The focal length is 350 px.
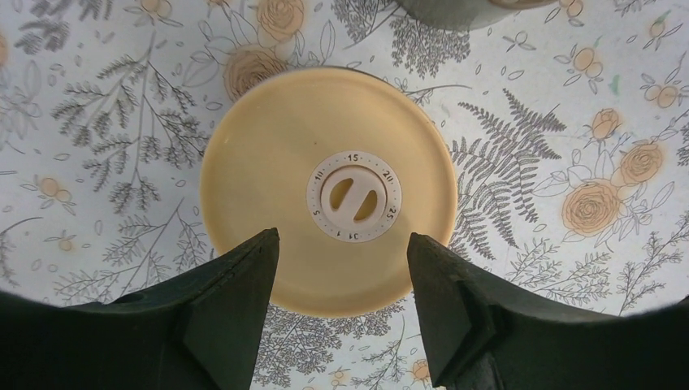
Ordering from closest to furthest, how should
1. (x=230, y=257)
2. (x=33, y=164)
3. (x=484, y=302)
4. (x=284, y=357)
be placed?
(x=484, y=302) < (x=230, y=257) < (x=33, y=164) < (x=284, y=357)

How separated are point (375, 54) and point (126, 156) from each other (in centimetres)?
17.1

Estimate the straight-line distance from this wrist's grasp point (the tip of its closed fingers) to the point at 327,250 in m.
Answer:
0.019

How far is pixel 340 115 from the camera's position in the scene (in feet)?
0.483

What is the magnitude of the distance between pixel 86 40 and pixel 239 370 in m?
0.212

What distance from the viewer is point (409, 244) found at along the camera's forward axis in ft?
0.507

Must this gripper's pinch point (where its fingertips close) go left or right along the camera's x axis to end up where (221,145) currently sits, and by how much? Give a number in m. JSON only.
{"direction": "left", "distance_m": 0.051}

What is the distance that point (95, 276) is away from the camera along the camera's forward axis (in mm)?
251

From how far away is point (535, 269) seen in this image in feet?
0.828

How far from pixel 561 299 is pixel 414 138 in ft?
0.661

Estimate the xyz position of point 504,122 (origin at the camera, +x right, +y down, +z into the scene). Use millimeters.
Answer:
(100, -48, 220)

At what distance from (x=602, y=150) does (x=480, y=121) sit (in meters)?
0.085

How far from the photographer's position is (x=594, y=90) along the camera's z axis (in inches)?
8.44

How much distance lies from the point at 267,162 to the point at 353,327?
0.164 meters

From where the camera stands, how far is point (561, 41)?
20.6 cm

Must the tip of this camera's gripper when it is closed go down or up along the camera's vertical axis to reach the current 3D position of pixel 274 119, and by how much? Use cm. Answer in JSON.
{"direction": "up", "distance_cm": 5.2}

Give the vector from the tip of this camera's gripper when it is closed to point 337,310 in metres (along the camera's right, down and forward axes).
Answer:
(-0.002, 0.036, 0.023)

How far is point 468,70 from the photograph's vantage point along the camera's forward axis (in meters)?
0.210

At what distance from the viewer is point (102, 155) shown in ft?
0.733

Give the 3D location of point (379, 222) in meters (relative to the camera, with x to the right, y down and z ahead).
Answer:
(0.015, 0.011, 0.160)

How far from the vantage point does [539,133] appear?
0.729 feet

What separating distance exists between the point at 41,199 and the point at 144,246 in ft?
0.237

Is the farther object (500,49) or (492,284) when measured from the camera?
(500,49)

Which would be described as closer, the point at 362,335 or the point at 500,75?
the point at 500,75

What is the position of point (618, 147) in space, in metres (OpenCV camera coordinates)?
(0.178, -0.034, 0.226)

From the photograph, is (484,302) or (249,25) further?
(249,25)

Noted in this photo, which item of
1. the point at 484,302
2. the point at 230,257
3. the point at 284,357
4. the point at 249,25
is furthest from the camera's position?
the point at 284,357
